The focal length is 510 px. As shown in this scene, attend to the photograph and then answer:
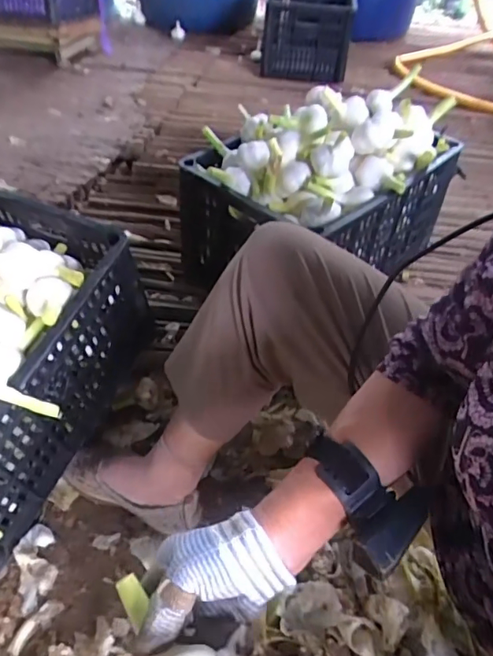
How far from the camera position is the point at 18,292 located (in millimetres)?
664

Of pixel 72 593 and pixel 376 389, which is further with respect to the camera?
pixel 72 593

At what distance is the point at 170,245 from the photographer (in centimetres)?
108.9

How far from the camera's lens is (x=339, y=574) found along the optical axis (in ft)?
2.034

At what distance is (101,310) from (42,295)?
0.093 metres

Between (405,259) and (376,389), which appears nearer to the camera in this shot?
(376,389)

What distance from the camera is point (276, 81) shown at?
1.831 meters

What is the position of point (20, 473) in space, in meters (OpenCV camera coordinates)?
(-0.295, 0.190, 0.664)

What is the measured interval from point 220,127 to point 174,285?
911 millimetres

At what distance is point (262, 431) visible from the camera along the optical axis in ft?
2.594

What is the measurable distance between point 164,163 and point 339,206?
0.734 metres

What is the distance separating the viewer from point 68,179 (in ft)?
4.142

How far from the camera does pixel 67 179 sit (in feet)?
4.131

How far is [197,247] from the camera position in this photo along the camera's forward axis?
3.128ft

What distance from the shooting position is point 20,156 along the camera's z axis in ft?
4.378

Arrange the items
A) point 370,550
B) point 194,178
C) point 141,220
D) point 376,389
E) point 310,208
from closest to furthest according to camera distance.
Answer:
point 370,550
point 376,389
point 310,208
point 194,178
point 141,220

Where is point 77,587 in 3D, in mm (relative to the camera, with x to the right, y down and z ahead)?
(-220, 339, 663)

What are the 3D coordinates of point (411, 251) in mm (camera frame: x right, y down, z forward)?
(333, -155, 1027)

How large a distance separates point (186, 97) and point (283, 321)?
5.081ft

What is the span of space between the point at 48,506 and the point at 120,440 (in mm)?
143

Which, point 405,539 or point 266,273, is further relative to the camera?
point 266,273

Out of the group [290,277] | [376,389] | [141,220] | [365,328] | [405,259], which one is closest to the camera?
[376,389]

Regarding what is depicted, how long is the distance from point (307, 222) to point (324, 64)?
1.273 meters
